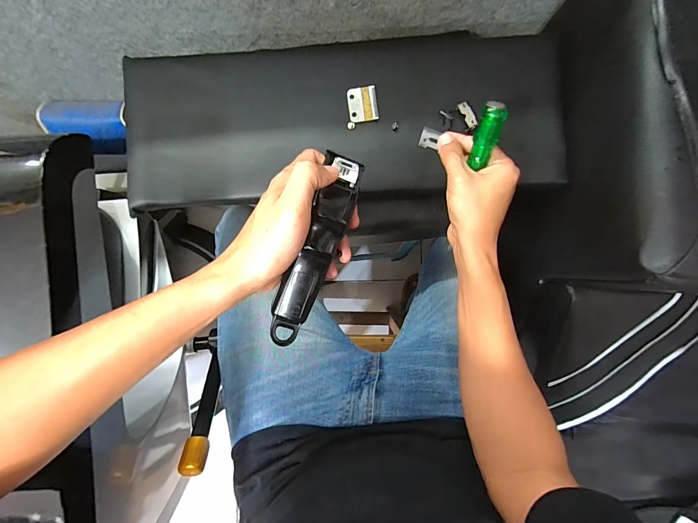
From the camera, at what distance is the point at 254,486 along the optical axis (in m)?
0.444

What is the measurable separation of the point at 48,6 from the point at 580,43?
2.407 ft

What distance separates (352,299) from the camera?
110.2cm

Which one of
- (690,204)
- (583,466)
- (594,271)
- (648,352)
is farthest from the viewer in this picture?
(583,466)

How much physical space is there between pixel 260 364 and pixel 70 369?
0.269 metres

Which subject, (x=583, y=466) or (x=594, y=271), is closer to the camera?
(x=594, y=271)

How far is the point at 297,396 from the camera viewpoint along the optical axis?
1.562 feet

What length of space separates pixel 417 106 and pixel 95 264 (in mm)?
415

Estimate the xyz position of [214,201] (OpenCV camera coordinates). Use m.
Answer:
(-0.181, -0.081, 0.467)

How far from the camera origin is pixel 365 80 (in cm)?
46.3

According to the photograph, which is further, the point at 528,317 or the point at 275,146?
the point at 528,317

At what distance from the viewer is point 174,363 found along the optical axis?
53.1 cm

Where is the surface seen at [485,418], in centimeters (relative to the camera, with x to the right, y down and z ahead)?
(15.1, 17.3, 37.3)

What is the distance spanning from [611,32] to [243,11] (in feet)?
1.607

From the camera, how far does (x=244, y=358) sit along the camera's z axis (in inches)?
19.55

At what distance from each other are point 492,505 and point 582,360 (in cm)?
27.5

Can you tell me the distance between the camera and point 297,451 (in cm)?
43.9

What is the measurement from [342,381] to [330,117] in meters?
0.366

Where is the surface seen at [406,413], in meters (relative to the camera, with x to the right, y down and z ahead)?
(0.078, 0.204, 0.457)

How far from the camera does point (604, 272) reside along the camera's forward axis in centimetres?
42.1

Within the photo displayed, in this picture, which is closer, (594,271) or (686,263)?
(686,263)

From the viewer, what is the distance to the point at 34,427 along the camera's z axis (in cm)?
23.3

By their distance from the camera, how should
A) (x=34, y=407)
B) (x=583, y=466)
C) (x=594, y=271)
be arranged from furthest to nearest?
1. (x=583, y=466)
2. (x=594, y=271)
3. (x=34, y=407)
